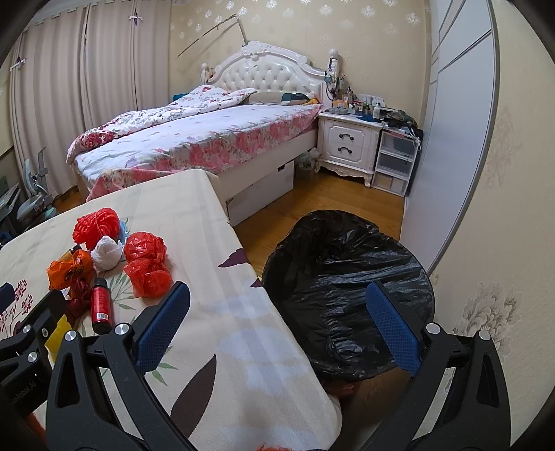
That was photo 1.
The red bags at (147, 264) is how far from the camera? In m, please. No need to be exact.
0.19

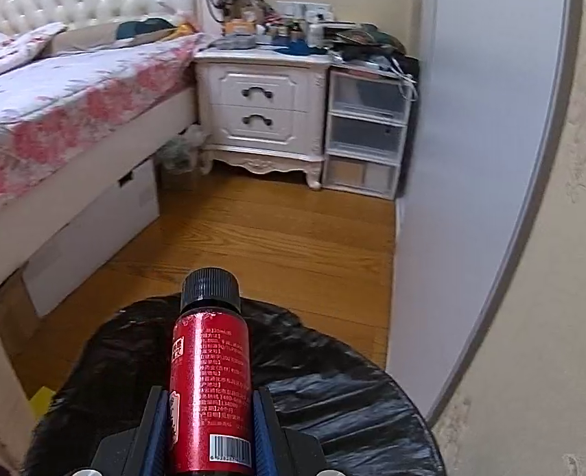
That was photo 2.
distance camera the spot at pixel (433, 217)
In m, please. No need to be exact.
0.83

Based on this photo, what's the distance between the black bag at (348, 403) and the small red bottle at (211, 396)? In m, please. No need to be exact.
0.21

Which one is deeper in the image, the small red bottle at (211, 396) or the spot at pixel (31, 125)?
spot at pixel (31, 125)

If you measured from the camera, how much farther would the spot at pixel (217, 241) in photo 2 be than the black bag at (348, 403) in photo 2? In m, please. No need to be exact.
1.14

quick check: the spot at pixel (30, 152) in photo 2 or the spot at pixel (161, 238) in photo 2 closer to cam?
spot at pixel (30, 152) in photo 2

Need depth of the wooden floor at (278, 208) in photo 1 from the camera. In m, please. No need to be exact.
1.45

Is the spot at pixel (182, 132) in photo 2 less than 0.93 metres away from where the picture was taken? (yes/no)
no

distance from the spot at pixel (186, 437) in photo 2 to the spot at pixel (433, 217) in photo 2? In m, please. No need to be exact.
0.81

